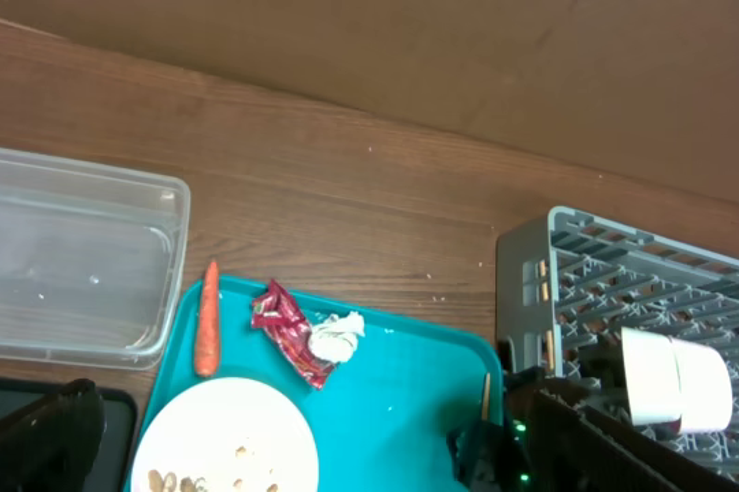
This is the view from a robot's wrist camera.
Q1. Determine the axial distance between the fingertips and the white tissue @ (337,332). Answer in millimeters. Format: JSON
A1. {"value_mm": 353}

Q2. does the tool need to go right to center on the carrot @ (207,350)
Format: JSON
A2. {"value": false}

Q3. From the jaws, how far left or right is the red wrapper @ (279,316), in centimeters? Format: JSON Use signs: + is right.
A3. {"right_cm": -4.2}

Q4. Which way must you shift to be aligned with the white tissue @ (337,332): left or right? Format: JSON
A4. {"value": "right"}

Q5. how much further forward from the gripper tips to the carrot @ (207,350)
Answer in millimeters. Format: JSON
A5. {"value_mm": 311}

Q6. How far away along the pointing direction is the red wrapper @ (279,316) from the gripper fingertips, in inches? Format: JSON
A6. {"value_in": 13.9}

